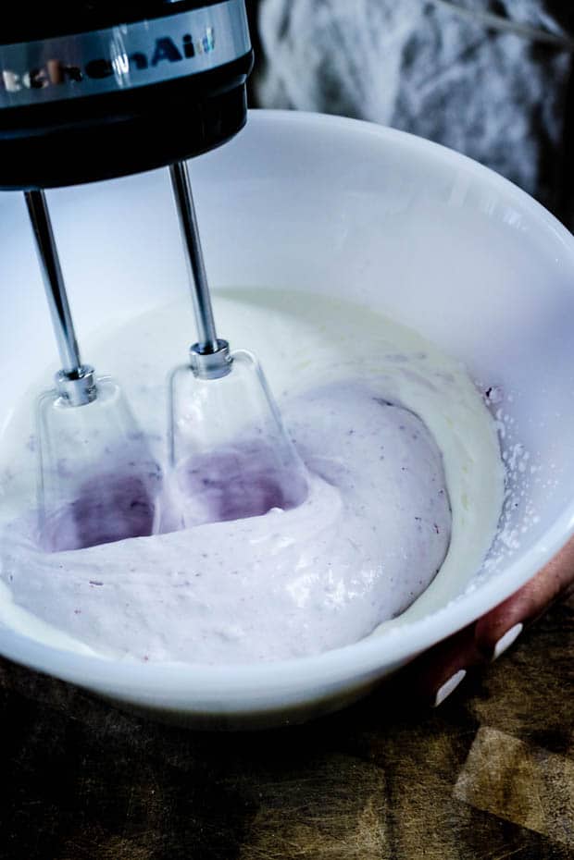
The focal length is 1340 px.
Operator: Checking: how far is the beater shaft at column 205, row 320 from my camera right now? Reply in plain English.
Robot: The depth of the beater shaft at column 205, row 320 is 52.3 cm.
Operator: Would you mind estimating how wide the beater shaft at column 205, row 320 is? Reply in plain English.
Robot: The width of the beater shaft at column 205, row 320 is 0.6 cm.
